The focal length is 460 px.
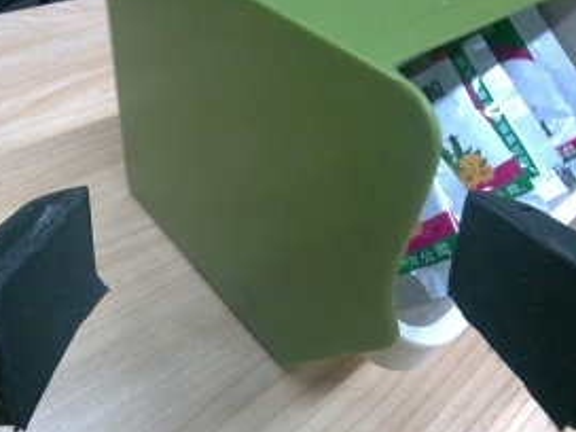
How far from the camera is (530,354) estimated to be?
8.3 cm

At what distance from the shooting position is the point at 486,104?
0.587 feet

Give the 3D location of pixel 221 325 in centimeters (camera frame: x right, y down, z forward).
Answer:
(-2.8, 4.5, 19.0)

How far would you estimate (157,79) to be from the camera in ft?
0.517

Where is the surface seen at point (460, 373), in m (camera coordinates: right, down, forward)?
(0.068, 0.063, 0.196)

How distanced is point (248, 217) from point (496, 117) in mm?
101

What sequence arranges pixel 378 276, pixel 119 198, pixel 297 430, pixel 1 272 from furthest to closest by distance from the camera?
pixel 119 198 → pixel 297 430 → pixel 378 276 → pixel 1 272

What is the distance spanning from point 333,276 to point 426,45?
0.062 metres

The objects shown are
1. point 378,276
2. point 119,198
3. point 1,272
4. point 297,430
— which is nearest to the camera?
point 1,272

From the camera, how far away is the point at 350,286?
12.4cm

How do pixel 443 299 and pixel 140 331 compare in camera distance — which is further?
pixel 140 331

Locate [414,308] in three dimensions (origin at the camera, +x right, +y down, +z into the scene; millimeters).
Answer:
(40, 29, 154)

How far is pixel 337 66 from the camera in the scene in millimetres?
97

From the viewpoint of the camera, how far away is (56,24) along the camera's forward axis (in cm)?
33.5

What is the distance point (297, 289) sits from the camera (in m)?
0.145

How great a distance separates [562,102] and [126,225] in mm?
189

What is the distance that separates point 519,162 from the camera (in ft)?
0.581

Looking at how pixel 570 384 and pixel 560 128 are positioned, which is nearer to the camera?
pixel 570 384

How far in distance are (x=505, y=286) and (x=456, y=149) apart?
9.9cm

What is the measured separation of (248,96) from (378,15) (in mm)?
39

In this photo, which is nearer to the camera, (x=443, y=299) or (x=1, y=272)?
(x=1, y=272)

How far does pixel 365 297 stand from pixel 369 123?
47mm

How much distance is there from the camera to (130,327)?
182 mm
